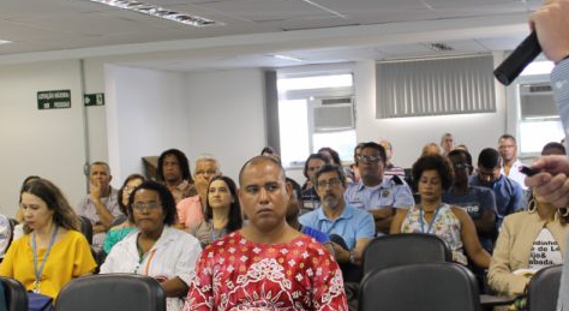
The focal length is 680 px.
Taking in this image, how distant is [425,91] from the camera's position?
11.0 m

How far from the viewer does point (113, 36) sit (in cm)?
784

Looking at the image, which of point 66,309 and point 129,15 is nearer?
point 66,309

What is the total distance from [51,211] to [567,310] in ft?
11.7

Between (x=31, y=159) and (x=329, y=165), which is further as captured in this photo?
(x=31, y=159)

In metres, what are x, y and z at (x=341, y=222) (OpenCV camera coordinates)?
(0.39, 0.46, 4.64)

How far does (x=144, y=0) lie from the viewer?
19.0 ft

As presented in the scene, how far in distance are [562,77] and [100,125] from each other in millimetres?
9412

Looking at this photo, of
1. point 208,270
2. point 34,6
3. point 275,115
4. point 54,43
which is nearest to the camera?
point 208,270

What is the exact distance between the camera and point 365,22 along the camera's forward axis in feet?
24.5

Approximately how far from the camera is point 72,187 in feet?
32.5

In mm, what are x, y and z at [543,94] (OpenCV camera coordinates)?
(4108, -969, 10487)

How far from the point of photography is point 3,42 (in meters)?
7.97

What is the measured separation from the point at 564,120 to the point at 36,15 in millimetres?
6154

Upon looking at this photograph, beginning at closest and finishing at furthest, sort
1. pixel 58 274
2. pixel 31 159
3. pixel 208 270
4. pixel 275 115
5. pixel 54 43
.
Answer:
1. pixel 208 270
2. pixel 58 274
3. pixel 54 43
4. pixel 31 159
5. pixel 275 115

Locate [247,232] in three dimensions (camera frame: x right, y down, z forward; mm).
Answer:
(-140, 295, 2640)

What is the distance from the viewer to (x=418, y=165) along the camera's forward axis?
450cm

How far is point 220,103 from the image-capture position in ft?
39.6

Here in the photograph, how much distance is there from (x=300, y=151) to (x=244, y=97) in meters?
1.41

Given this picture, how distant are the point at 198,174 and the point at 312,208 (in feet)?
5.07

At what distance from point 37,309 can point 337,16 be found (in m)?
4.51

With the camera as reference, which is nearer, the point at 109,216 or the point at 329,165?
the point at 329,165

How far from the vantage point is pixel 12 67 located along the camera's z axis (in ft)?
33.5
